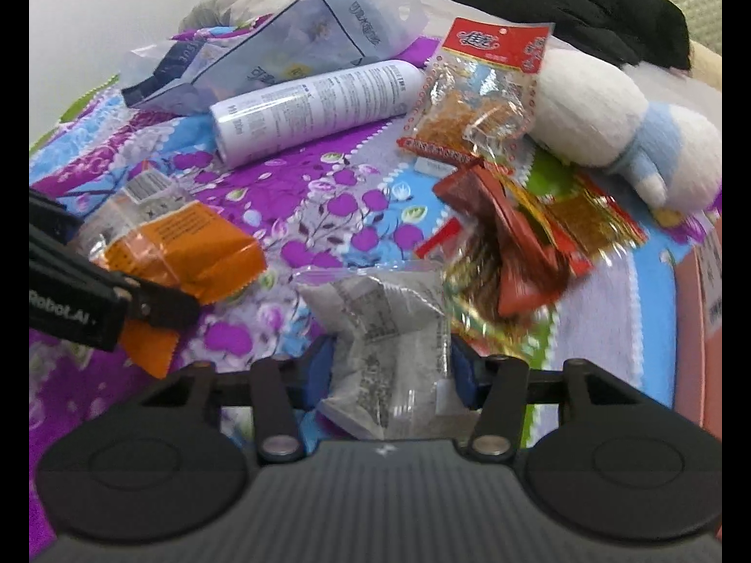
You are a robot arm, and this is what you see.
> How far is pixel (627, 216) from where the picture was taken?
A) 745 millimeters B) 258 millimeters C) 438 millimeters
B) 258 millimeters
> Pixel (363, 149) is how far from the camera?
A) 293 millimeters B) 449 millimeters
A) 293 millimeters
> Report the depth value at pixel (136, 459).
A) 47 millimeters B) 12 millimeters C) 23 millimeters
A) 47 millimeters
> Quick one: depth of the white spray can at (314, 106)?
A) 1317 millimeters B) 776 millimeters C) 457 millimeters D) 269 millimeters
D) 269 millimeters
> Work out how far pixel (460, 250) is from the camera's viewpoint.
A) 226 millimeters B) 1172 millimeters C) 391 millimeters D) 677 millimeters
A) 226 millimeters
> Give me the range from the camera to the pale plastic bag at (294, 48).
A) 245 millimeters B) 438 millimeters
A) 245 millimeters
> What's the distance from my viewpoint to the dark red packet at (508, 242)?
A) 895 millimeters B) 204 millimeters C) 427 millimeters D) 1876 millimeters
B) 204 millimeters
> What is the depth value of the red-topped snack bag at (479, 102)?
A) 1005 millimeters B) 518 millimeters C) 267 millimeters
C) 267 millimeters
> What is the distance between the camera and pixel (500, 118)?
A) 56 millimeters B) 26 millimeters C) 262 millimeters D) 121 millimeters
C) 262 millimeters
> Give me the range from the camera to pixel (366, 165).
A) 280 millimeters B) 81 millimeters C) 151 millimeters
A) 280 millimeters
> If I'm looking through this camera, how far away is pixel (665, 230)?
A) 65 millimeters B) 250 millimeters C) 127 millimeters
B) 250 millimeters
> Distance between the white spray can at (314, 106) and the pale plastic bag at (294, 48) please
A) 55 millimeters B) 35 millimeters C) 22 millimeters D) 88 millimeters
A) 55 millimeters
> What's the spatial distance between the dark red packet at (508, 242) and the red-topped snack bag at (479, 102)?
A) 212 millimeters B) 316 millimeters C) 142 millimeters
C) 142 millimeters
